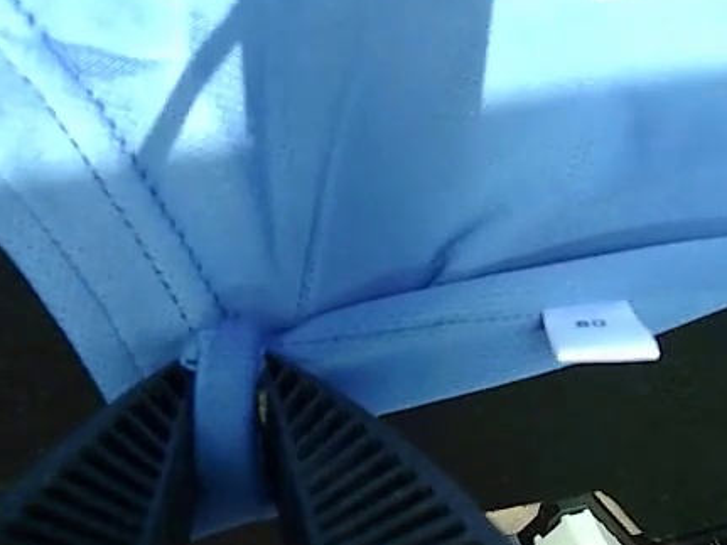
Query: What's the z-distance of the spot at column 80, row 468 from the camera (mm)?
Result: Roughly 95 mm
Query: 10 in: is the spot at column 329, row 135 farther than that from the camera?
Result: No
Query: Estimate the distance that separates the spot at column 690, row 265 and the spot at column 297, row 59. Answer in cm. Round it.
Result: Roughly 8 cm
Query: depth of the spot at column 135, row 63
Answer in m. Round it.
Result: Roughly 0.11 m
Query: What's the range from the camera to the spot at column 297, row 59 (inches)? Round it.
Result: Roughly 4 in
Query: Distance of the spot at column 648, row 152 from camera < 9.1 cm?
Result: No
